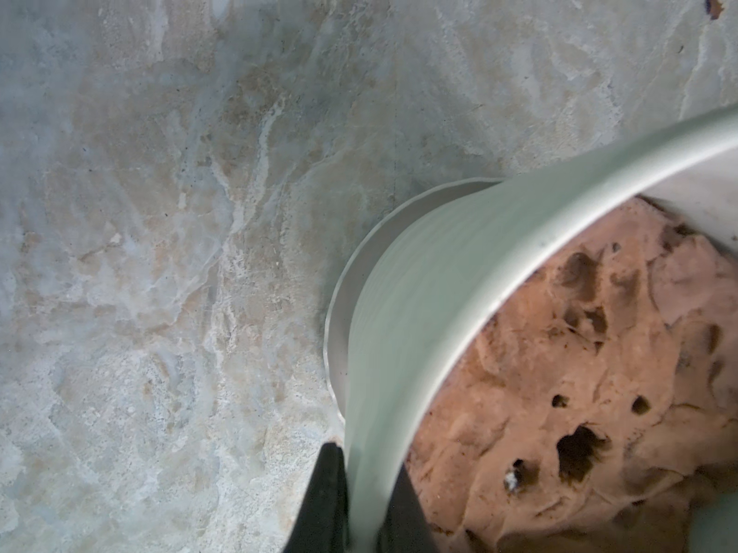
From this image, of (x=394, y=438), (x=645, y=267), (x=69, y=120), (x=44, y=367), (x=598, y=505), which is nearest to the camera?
(x=394, y=438)

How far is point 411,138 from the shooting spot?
0.217 metres

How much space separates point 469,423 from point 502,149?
0.182 metres

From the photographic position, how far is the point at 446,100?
0.704 ft

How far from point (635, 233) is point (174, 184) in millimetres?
248

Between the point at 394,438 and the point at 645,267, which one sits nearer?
the point at 394,438

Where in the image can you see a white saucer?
(339, 306)

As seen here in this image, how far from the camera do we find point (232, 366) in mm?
231

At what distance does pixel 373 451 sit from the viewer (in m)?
0.063

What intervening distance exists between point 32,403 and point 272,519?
0.661 ft

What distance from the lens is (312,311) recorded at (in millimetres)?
229

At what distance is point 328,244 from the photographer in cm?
22.3

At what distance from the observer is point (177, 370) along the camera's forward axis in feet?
0.749

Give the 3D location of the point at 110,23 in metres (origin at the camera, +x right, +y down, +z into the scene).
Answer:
(-0.165, -0.151, 0.194)

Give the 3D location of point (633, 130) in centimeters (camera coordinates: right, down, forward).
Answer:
(18.7, -9.7, 22.6)

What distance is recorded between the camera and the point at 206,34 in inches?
7.83

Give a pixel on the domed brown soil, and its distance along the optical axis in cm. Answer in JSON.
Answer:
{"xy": [593, 382], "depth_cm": 10.8}

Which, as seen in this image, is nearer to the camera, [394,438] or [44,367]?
[394,438]

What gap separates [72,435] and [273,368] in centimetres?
16.3
